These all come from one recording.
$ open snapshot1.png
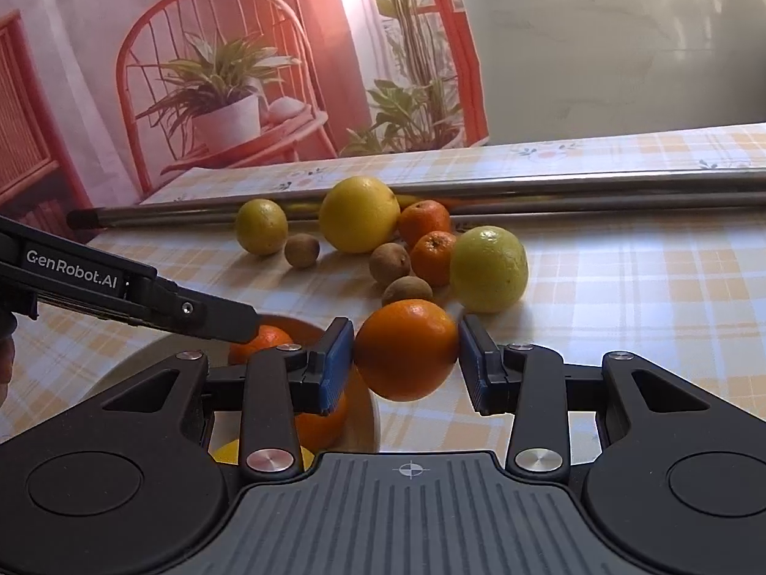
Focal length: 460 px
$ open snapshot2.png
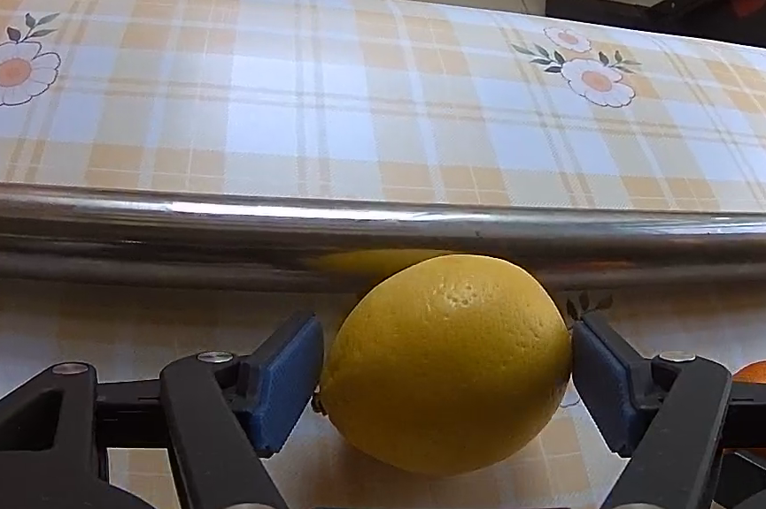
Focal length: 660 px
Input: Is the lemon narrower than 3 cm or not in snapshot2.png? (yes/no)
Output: No.
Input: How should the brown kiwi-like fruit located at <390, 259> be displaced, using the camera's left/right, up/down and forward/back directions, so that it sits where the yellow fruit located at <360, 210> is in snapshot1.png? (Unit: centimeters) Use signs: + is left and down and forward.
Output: +2, -3, +3
